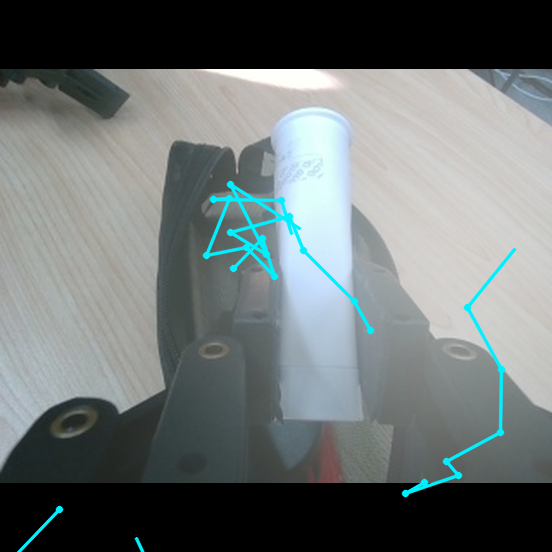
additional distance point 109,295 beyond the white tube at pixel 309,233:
93 millimeters
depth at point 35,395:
170 millimeters
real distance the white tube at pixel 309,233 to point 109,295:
138 millimeters
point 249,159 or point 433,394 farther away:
point 249,159
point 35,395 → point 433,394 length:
176 millimeters
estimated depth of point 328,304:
97 millimeters
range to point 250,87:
319 millimeters
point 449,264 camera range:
242 millimeters
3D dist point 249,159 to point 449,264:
145 millimeters
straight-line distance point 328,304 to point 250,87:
281 millimeters
